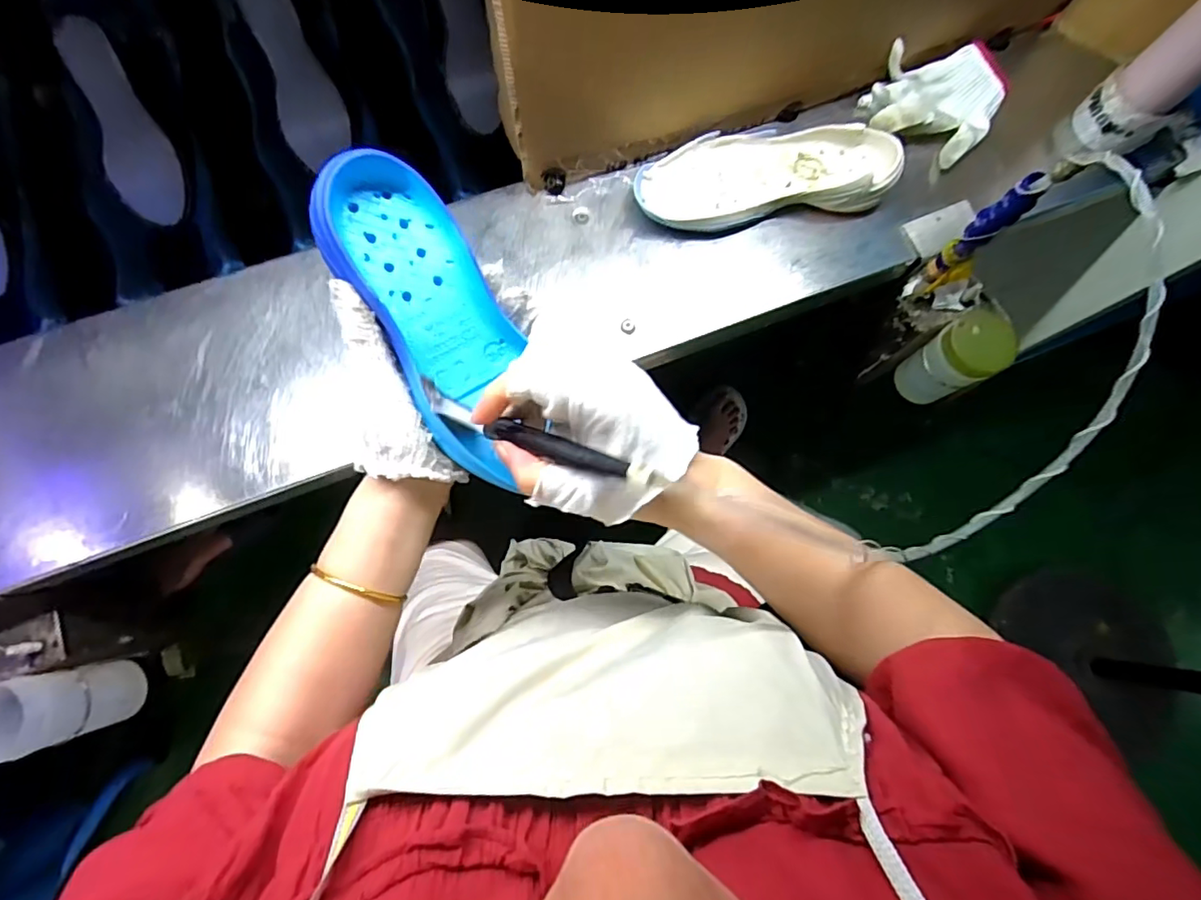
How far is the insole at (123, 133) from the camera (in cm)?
62.1
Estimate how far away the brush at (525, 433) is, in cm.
30.7
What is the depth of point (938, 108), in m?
0.610
